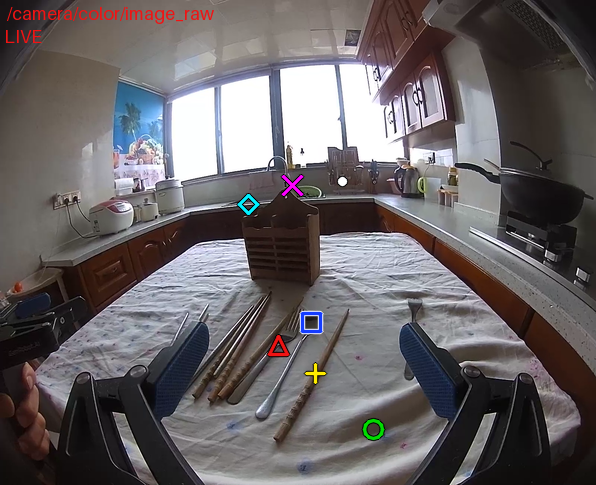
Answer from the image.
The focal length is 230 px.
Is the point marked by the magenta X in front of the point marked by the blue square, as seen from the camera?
no
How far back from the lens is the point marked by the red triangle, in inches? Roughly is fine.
The depth is 11 inches.
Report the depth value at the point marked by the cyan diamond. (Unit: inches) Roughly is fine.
The camera is 64 inches from the point marked by the cyan diamond.
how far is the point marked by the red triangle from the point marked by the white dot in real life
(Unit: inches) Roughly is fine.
About 70 inches.
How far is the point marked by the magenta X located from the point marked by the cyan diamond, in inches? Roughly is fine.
Best guess: 23 inches.
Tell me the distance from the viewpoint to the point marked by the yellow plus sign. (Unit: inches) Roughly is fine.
Depth: 9 inches.
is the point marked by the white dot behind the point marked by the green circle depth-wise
yes
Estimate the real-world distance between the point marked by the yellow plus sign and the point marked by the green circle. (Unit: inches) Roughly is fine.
I get 4 inches.
